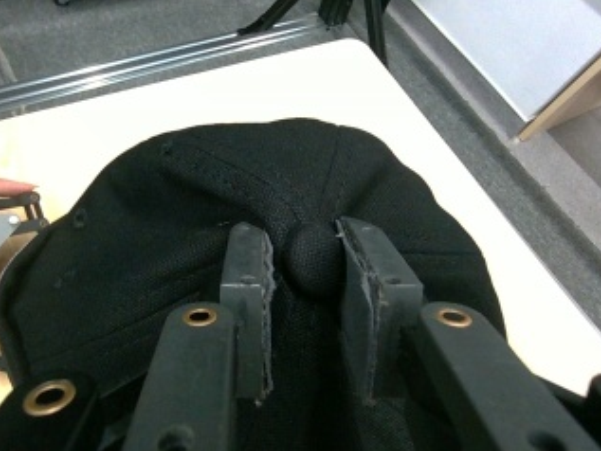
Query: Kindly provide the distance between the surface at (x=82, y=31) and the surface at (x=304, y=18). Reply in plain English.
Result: My estimate is 0.76 m.
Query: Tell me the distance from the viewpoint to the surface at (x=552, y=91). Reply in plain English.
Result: The surface at (x=552, y=91) sits about 1.29 m away.
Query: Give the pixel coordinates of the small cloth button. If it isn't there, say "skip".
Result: (x=313, y=260)
